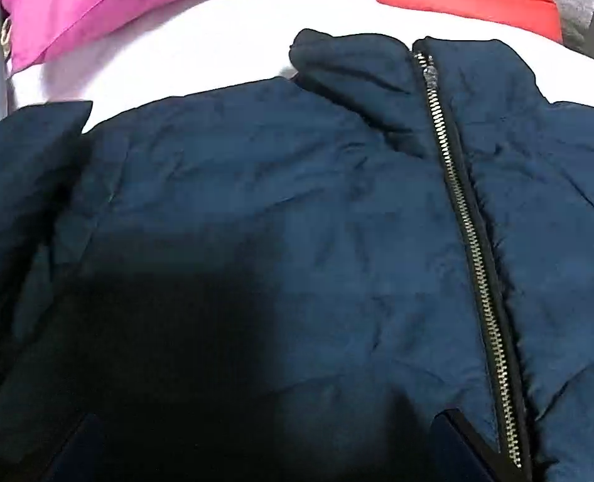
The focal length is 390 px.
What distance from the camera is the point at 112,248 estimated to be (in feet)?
0.566

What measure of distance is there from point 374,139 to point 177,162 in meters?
0.110

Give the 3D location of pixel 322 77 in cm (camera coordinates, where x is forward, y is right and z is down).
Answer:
(21.9, 1.7, -9.9)

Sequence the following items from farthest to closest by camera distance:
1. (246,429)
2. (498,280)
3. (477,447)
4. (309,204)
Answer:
(309,204) → (498,280) → (246,429) → (477,447)

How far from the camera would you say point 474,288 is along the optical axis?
0.499 feet

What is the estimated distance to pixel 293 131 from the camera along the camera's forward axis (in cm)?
21.1

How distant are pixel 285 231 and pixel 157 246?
0.198 ft

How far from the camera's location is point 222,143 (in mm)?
207

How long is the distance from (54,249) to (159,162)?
0.074 m

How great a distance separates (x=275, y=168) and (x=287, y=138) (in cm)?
2.3

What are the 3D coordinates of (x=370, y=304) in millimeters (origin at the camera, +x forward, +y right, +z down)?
(153, 30, 25)

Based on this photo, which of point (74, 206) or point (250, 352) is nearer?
point (250, 352)

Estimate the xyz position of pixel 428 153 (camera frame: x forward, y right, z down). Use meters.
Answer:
(0.195, 0.070, -0.048)

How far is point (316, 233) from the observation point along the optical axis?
0.173 meters

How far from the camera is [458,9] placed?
0.442m

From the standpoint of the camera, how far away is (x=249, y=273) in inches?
6.37

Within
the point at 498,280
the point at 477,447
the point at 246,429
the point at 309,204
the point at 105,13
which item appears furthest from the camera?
the point at 105,13

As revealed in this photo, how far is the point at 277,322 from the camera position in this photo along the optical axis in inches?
5.81

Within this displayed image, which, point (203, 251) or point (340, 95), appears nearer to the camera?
point (203, 251)

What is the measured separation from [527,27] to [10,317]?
27.20 inches

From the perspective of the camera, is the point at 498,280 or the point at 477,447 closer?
the point at 477,447

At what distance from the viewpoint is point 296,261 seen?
0.165 metres

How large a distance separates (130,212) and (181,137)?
54 mm
